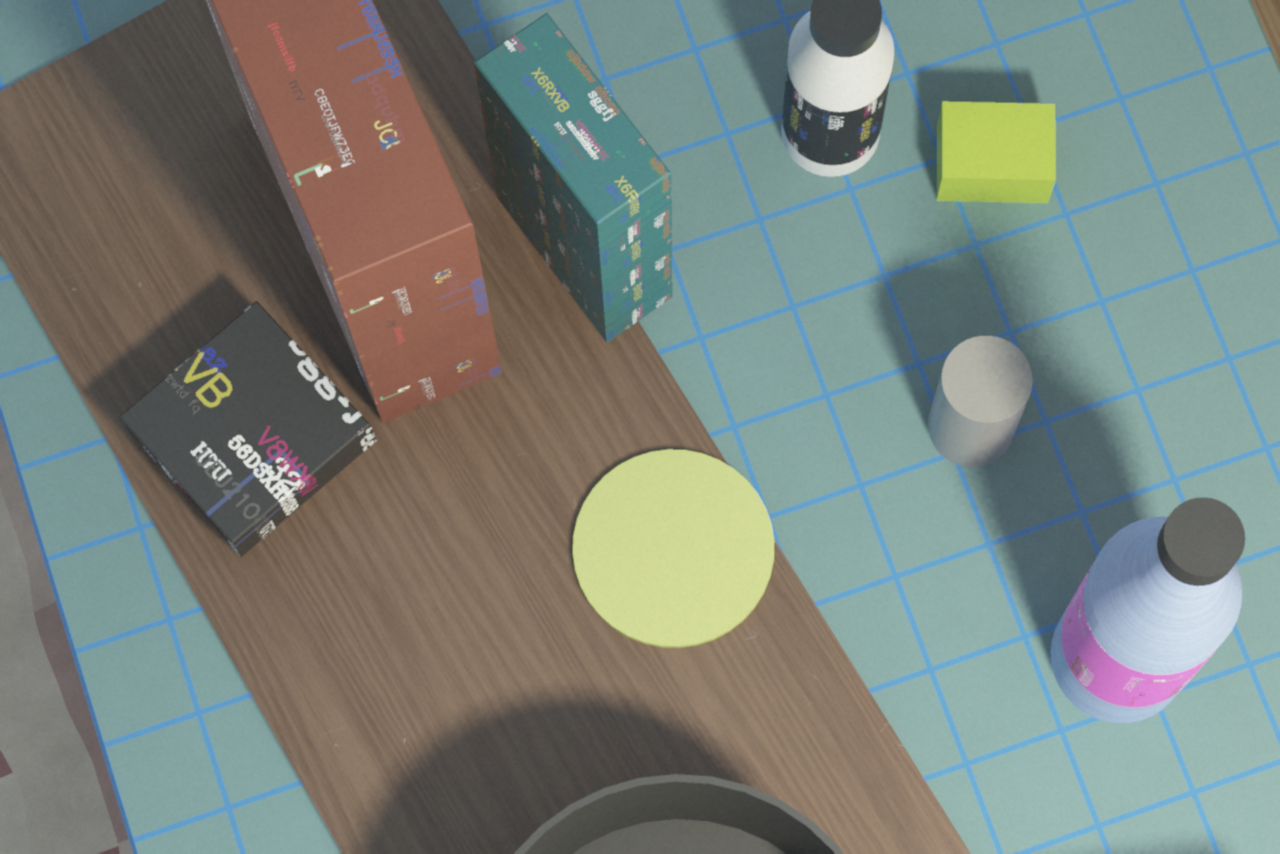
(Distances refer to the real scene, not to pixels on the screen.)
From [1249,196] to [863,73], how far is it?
0.21 meters

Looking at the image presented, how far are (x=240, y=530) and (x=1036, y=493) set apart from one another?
0.35 metres

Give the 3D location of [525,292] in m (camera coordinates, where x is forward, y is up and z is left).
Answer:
(1.415, 0.061, 0.052)

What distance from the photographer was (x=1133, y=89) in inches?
56.67

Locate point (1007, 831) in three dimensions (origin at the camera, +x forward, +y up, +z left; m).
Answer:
(1.351, -0.175, -0.159)

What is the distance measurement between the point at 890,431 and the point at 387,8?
1.010 feet

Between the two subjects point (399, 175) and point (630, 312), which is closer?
point (399, 175)

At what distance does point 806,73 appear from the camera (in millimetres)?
1333

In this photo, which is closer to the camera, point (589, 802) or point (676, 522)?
point (589, 802)

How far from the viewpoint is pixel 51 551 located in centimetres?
138.8

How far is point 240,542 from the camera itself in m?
1.36

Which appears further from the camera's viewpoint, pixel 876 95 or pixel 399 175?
pixel 876 95

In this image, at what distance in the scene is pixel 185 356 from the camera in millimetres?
1409

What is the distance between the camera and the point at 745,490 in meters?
1.39

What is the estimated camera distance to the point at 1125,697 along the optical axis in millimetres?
1304

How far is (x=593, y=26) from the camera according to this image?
145.1cm

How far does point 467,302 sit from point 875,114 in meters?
0.21
